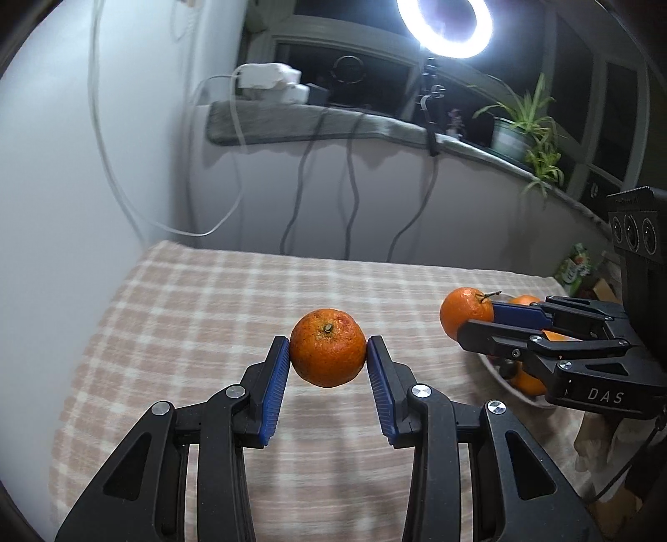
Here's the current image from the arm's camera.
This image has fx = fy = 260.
How far into the scene is the mandarin at (328, 353), counting from the camera? 10.8 cm
At what distance from the camera does the potted plant at (521, 125) appear? 41.9 cm
Is pixel (341, 265) at a shallower depth than the checked tablecloth at (208, 300)? (yes/no) no
Which is nearest the camera out of pixel (190, 118) and pixel (277, 221)? pixel (190, 118)
